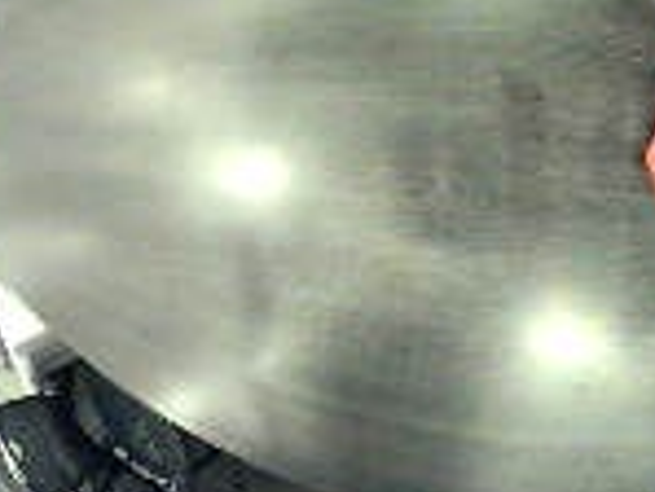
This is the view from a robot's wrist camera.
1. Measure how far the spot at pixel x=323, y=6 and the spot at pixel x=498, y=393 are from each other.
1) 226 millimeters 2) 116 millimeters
1) 226 millimeters
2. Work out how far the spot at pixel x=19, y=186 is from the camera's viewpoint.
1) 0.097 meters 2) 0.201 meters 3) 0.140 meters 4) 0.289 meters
4) 0.289 meters
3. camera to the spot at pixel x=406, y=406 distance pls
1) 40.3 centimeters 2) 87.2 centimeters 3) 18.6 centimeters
3) 18.6 centimeters
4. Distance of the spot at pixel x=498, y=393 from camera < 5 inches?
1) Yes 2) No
2) No
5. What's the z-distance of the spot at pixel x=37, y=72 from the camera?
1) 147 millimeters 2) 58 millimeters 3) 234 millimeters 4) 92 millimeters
3) 234 millimeters
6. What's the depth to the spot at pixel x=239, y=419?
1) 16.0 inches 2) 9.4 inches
2) 9.4 inches
